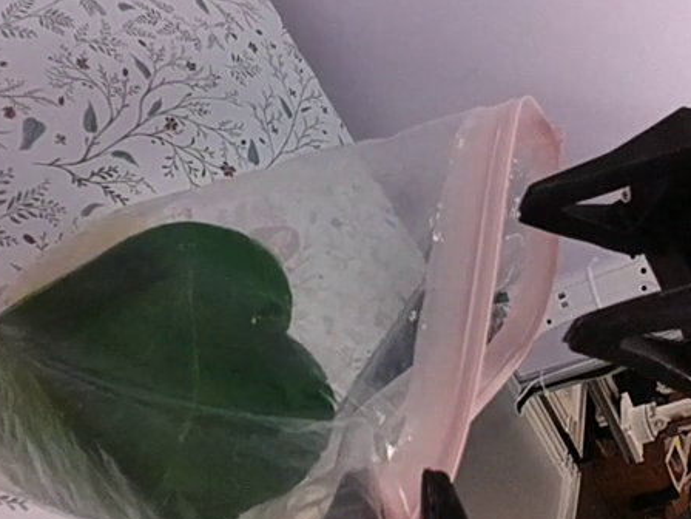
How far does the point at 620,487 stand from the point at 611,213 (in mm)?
3826

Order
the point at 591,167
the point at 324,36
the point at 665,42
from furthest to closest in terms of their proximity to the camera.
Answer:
the point at 324,36 > the point at 665,42 > the point at 591,167

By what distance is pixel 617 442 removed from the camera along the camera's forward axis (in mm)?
1238

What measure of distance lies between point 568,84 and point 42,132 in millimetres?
611

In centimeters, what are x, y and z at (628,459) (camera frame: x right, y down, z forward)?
(76.4, 56.6, 123.6)

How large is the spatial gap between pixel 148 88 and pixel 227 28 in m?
0.18

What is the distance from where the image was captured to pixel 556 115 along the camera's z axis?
2.127 feet

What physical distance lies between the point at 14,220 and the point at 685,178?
40.1cm

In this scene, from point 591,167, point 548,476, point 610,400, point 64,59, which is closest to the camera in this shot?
point 591,167

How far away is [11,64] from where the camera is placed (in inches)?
14.03

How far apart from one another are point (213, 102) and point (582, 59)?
0.47 metres

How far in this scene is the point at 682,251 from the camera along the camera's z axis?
0.587 ft

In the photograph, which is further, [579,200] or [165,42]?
[165,42]

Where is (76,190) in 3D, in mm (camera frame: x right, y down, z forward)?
(-214, -51, 378)

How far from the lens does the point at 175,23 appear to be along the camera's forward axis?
530 millimetres

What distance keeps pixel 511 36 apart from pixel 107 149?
1.697 ft

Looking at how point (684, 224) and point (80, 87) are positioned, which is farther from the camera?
point (80, 87)

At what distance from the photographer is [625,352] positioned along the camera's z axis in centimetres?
14.0

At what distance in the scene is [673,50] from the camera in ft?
1.78

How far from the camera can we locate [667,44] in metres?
0.54

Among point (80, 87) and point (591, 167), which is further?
point (80, 87)

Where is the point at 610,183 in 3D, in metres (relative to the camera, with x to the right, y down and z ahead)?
(0.088, -0.025, 0.159)

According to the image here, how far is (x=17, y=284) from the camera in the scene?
312 millimetres
